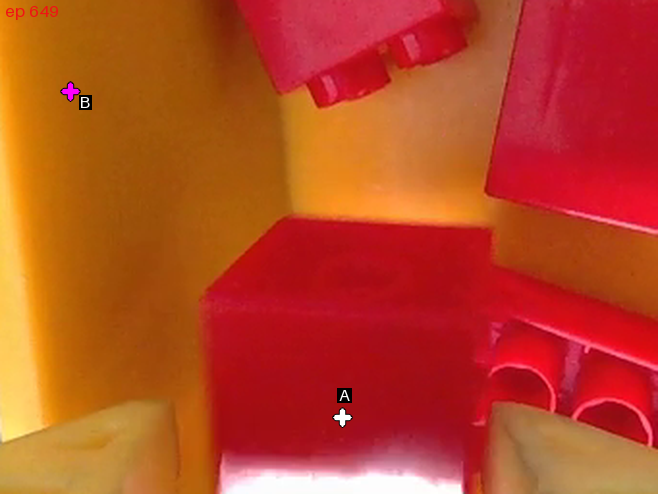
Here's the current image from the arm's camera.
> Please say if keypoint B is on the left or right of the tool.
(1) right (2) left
2
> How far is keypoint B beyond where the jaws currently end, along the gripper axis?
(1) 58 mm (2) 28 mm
2
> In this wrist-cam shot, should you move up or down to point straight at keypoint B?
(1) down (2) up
2
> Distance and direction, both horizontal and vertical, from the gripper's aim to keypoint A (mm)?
1 mm to the right, then 7 mm up
